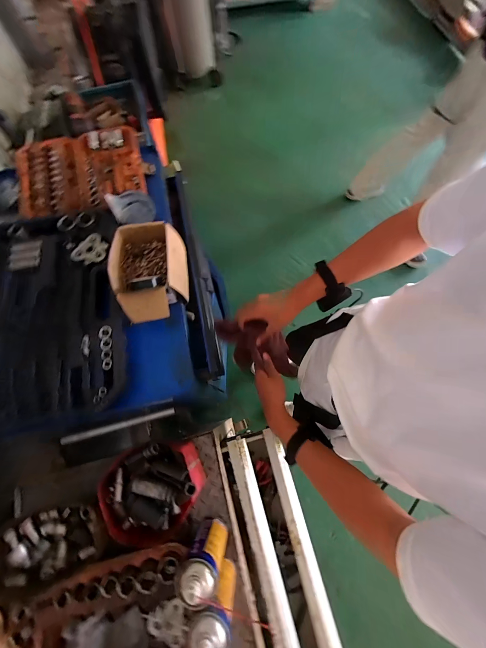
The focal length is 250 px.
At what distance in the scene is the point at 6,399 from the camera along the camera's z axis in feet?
1.537

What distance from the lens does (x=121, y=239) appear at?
21.00 inches

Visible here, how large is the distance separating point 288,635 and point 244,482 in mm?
317

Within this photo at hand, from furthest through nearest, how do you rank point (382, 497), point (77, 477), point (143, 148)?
point (143, 148) > point (77, 477) > point (382, 497)

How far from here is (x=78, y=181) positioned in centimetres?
65.7

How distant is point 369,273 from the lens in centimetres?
44.5

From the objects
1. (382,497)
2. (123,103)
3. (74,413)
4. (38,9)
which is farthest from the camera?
(38,9)

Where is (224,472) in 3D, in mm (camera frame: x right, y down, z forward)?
(-46, 357, 602)

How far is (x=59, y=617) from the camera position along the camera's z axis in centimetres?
48.3

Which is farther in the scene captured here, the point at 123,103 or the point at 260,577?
the point at 123,103

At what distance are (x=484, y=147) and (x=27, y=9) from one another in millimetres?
2595

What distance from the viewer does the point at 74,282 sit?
0.547 m

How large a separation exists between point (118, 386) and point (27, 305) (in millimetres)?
276

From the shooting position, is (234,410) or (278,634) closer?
(278,634)

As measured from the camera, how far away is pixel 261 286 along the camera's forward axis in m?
1.668

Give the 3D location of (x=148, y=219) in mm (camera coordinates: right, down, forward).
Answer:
(-230, -256, 612)

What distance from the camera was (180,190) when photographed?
767 mm

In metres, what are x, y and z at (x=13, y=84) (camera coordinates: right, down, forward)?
(-1.118, -1.170, 1.225)

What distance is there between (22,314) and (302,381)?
2.044 ft

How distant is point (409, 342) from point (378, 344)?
0.180ft

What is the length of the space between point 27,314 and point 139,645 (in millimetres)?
686

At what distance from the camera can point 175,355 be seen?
53.5 cm

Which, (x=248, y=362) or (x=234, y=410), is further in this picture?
(x=234, y=410)
